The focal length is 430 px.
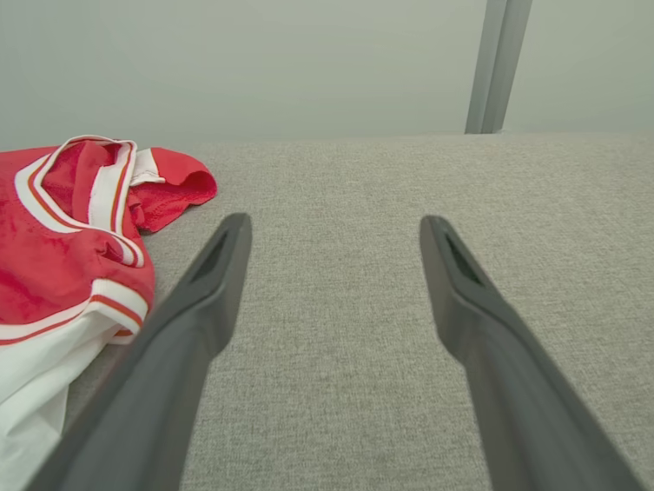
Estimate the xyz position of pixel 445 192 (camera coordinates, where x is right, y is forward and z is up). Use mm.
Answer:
(95, 340, 43)

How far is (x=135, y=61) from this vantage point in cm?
65.5

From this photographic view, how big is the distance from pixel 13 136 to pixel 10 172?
0.593 meters

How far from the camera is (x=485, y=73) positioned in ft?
2.287

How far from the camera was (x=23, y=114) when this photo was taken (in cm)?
69.9

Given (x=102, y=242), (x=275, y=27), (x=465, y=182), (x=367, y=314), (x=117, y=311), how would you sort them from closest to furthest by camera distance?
(x=117, y=311), (x=102, y=242), (x=367, y=314), (x=465, y=182), (x=275, y=27)

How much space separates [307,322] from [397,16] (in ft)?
1.887

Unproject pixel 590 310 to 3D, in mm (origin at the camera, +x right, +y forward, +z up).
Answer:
(149, 244, -37)

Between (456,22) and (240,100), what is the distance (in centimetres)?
37.5

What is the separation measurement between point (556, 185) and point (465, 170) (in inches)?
2.87

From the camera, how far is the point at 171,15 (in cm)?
61.5

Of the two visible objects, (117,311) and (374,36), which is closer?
(117,311)

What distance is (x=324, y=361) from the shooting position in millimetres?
222

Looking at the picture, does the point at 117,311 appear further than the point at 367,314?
No

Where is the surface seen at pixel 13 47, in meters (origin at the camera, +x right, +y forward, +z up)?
(-0.507, 0.631, 0.319)

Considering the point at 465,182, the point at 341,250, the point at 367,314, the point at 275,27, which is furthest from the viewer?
the point at 275,27

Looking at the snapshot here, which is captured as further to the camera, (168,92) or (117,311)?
(168,92)

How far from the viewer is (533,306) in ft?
0.811

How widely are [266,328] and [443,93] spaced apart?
613 millimetres

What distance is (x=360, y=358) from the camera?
22.3 centimetres

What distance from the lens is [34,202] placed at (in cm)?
25.6

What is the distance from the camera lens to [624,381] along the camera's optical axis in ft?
0.696

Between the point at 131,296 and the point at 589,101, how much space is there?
32.51 inches
